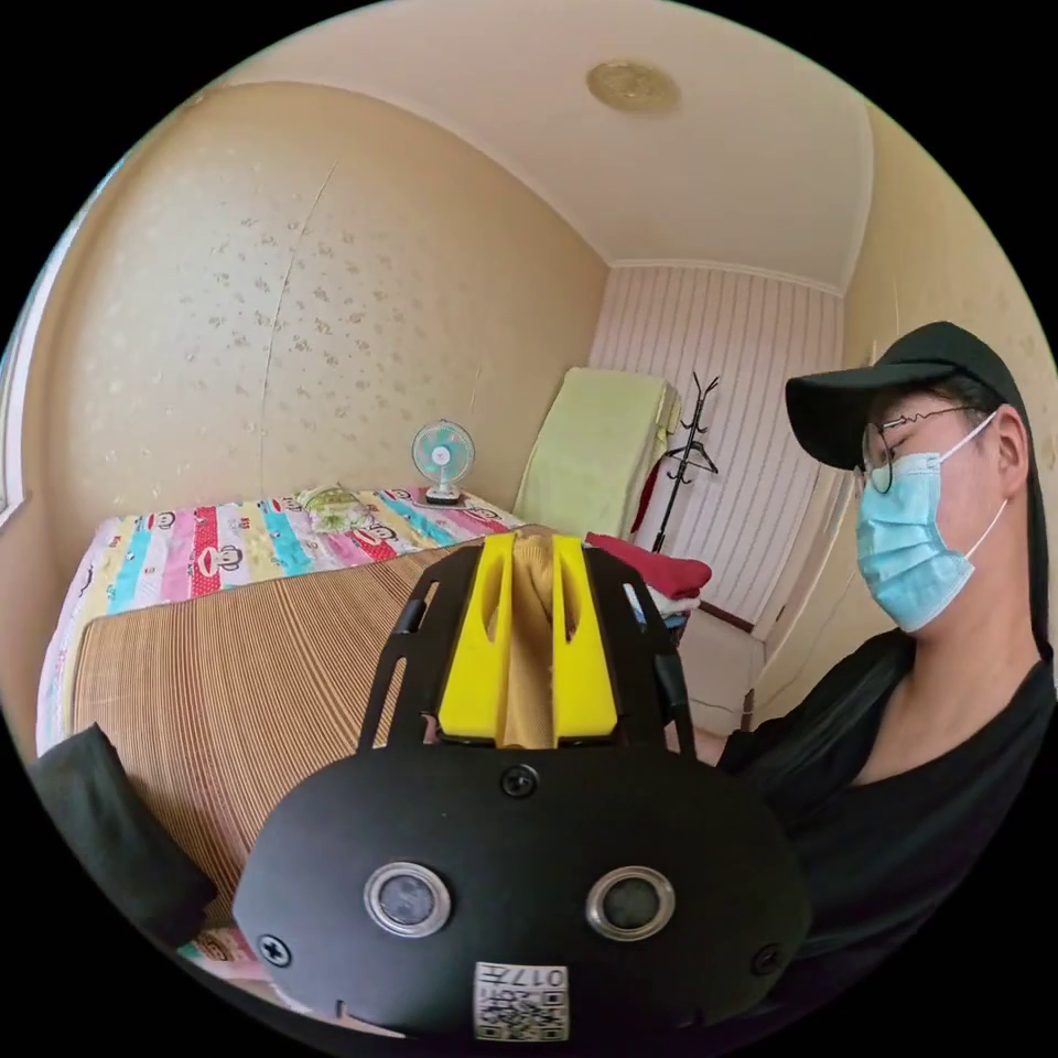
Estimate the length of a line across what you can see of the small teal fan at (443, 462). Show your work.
True size ≈ 31.4 cm
Opposite edges: (412, 452), (468, 471)
Size in the image = √((468 - 412)² + (471 - 452)²) = 59 px
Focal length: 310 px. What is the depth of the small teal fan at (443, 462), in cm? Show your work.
Distance = focal length · true size / size in the image = 310 · 31.4 / 59 = 165.0 cm
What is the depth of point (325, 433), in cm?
124.0
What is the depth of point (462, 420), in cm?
181.9
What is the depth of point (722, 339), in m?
1.77
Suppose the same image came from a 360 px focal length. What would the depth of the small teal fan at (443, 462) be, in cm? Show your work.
Distance = focal length · true size / size in the image = 360 · 31.4 / 59 = 191.6 cm
